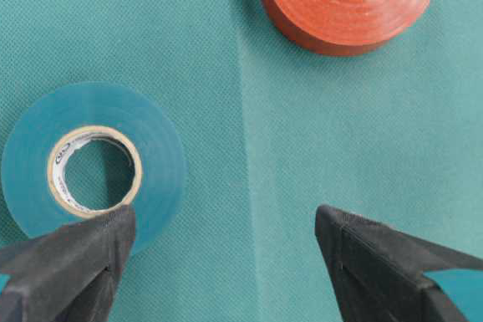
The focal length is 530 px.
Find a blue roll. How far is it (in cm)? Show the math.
Pixel: (80, 113)
Edges: (4, 150), (186, 178)
Span in the image = sqrt((186 - 4)**2 + (178 - 150)**2) = 184 px
True span ~ 7.1 cm
Distance from the camera = focal length * true span / span in the image = 530 * 7.1 / 184 = 20.5 cm
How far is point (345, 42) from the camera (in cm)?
21.3
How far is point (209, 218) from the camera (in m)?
0.228
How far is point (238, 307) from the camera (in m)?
0.228
